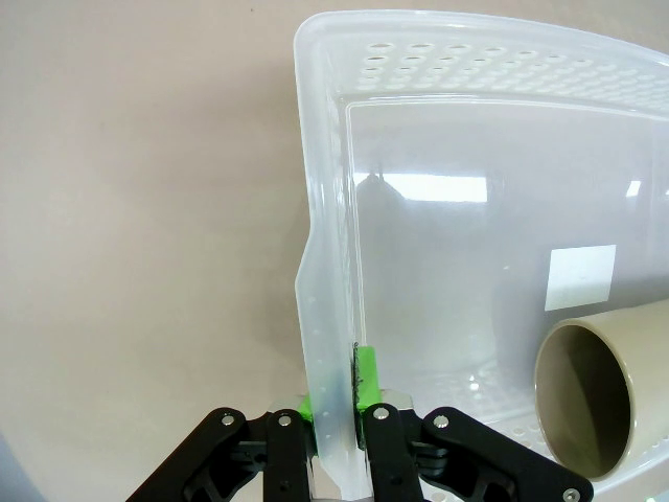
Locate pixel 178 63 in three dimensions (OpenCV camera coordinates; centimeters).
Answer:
(-7.9, -9.8, 16.4)

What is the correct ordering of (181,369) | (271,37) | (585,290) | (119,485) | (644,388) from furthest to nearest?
(119,485)
(181,369)
(585,290)
(271,37)
(644,388)

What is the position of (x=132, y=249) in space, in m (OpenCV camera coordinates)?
(-0.113, -0.004, 0.193)

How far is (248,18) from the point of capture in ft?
0.517

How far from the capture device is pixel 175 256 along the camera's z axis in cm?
19.3

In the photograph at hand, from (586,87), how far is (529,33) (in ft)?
0.250

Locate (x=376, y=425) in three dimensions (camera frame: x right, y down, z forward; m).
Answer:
(0.012, 0.049, 0.101)

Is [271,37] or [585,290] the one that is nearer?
[271,37]

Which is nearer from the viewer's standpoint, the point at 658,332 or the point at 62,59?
the point at 658,332

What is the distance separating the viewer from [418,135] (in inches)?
6.66

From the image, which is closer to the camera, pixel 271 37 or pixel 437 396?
pixel 271 37

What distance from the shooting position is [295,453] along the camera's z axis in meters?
0.093

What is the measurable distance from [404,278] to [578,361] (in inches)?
4.89

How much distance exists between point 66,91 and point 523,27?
0.749 feet

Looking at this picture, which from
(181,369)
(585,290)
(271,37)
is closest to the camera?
(271,37)

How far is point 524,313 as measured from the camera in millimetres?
193

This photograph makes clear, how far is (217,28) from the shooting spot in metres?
0.159

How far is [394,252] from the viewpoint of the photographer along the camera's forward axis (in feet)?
0.608

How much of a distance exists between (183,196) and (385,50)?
0.126 metres

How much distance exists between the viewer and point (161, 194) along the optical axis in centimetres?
18.4

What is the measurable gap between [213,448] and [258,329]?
0.363ft

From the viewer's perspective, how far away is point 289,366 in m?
0.210
